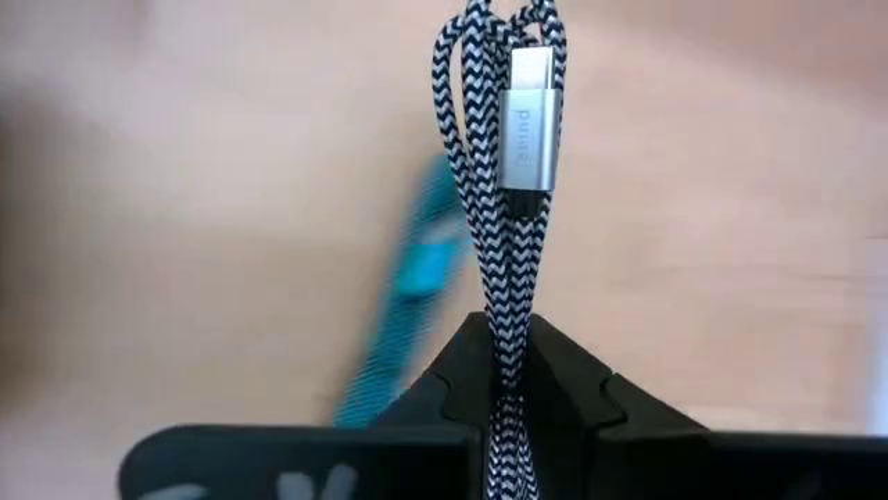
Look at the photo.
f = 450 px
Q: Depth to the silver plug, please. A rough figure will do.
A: 8 cm
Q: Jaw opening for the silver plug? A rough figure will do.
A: 1 cm
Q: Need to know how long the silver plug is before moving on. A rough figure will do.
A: 3 cm
